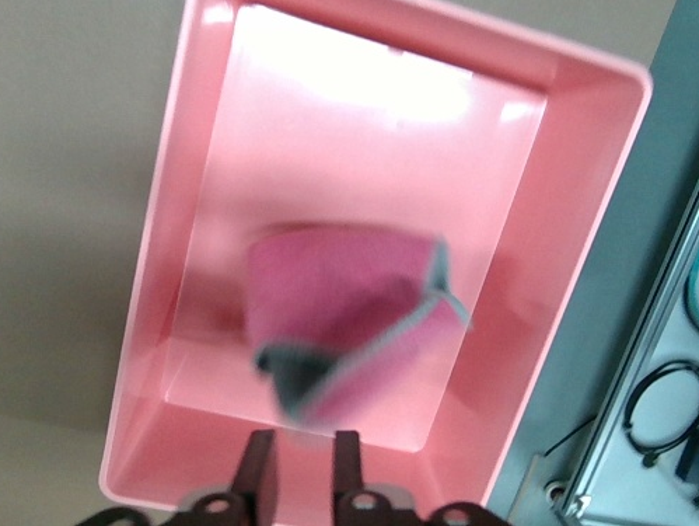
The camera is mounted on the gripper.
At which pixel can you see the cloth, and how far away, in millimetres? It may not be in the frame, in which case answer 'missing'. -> [346, 307], 344 mm
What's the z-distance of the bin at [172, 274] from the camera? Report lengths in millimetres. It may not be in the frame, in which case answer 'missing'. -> 359 mm, roughly.
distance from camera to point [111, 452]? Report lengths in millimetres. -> Close to 322 mm.
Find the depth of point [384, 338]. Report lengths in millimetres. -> Its depth is about 332 mm.
